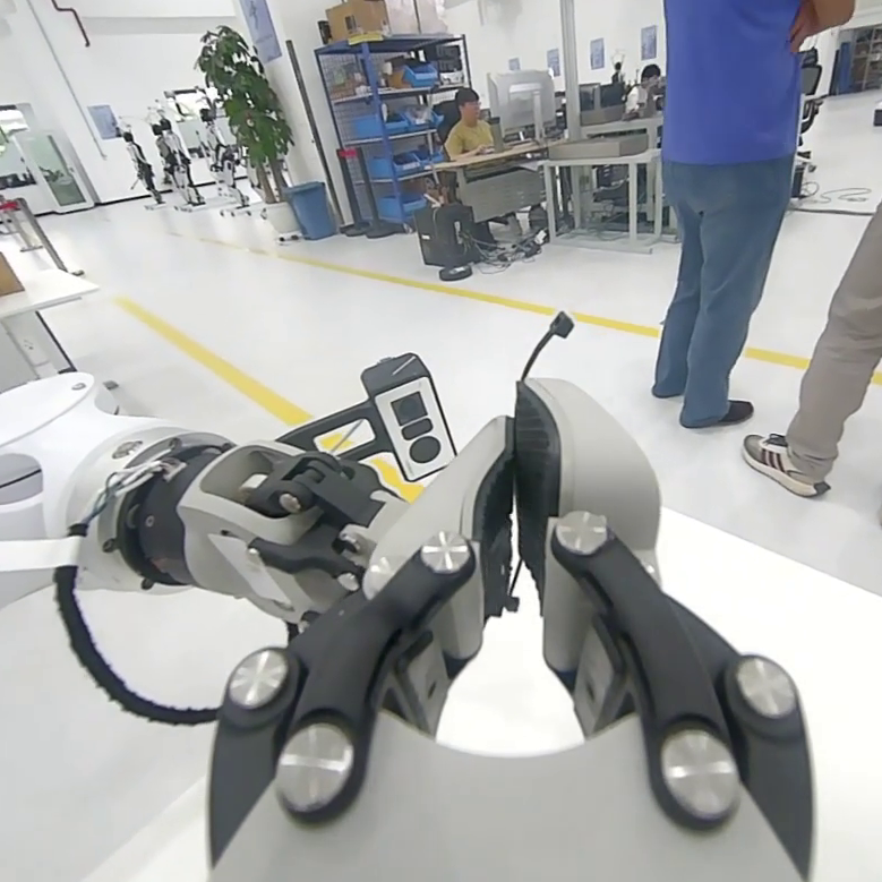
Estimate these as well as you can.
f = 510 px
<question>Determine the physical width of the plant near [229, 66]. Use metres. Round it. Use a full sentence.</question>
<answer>The estimated width of the plant near [229, 66] is 0.52 m.</answer>
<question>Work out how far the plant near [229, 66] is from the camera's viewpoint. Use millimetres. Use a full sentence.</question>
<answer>The plant near [229, 66] has a depth from the camera of 4554 mm.</answer>
